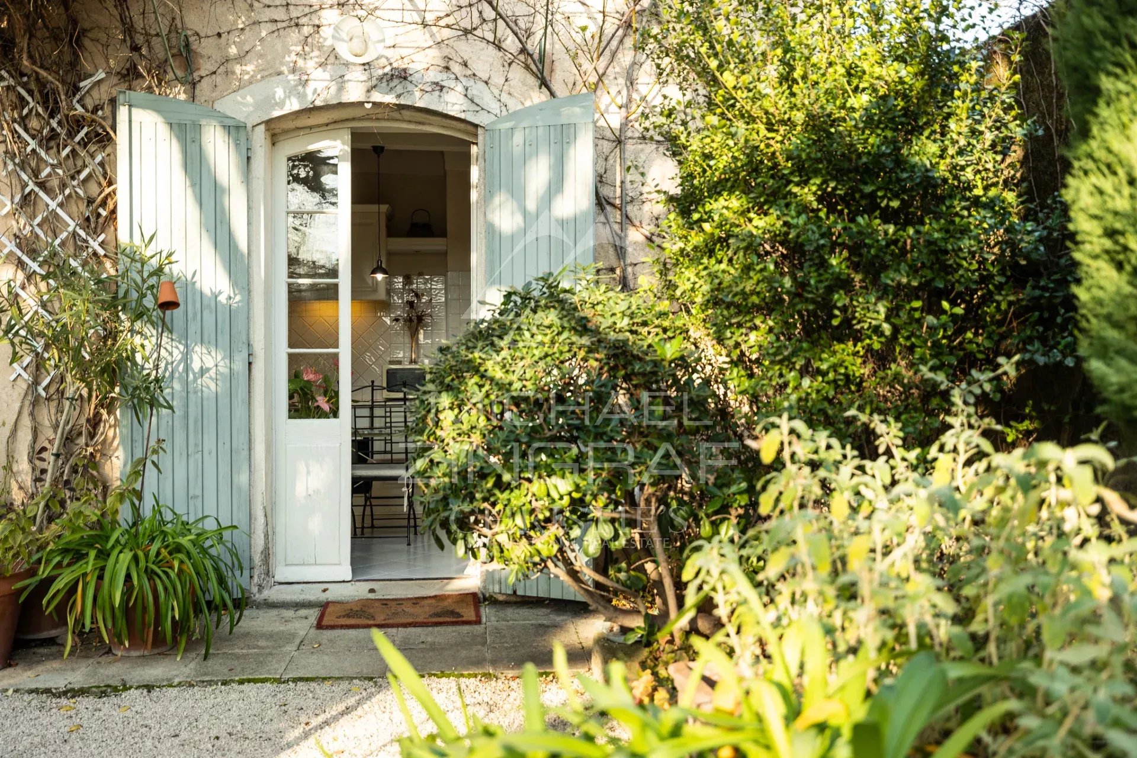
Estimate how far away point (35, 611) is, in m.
3.922
